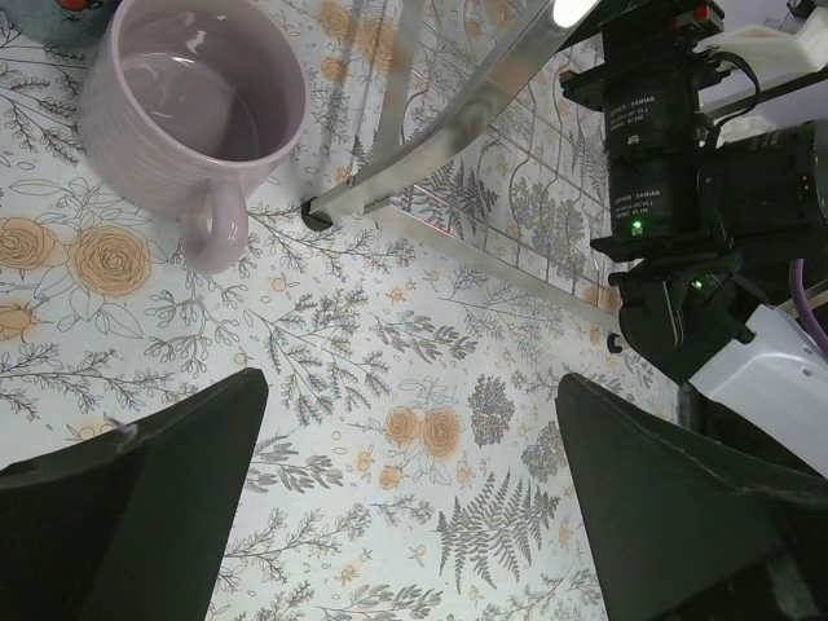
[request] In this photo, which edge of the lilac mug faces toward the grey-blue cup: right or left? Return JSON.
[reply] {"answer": "left"}
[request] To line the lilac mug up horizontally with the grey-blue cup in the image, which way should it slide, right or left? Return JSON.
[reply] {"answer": "left"}
